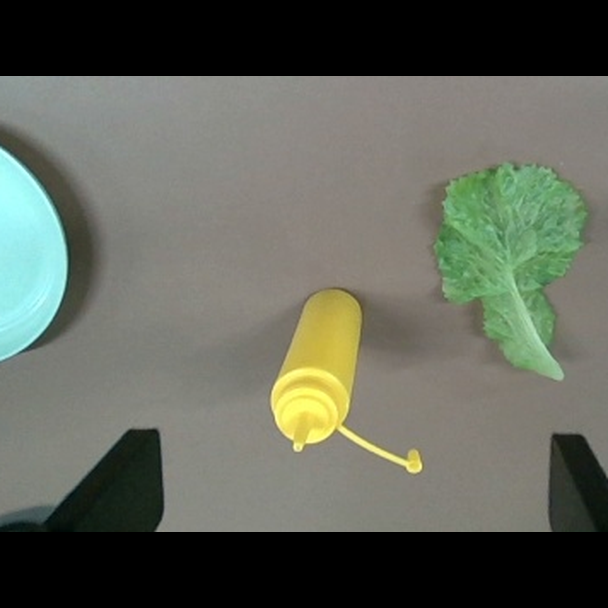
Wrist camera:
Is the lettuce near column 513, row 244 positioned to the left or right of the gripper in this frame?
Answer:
The lettuce near column 513, row 244 is positioned to the gripper's right.
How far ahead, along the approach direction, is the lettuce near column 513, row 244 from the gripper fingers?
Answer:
The approach-axis offset between the TCP and the lettuce near column 513, row 244 is 0.332 m.
